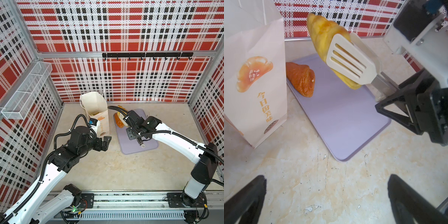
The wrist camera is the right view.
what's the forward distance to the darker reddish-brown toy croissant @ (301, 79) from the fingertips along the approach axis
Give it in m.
0.341
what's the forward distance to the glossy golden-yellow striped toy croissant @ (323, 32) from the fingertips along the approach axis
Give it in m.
0.177
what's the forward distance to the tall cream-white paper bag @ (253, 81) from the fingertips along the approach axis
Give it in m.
0.120
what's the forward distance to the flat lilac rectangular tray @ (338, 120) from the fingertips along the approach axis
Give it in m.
0.296
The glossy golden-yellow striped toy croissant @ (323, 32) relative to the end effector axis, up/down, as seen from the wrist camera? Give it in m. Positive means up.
0.101
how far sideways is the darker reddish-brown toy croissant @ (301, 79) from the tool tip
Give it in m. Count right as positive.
-0.077
